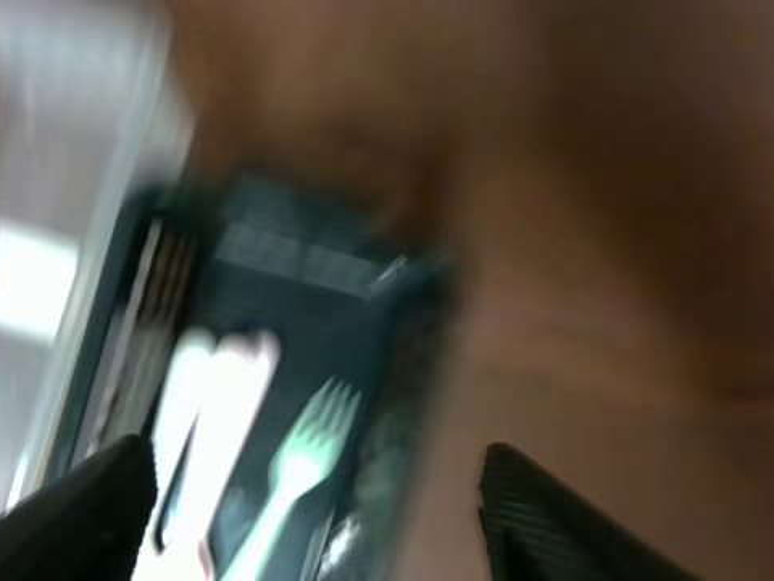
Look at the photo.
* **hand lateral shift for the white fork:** Left by 5 mm.
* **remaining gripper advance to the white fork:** 139 mm.
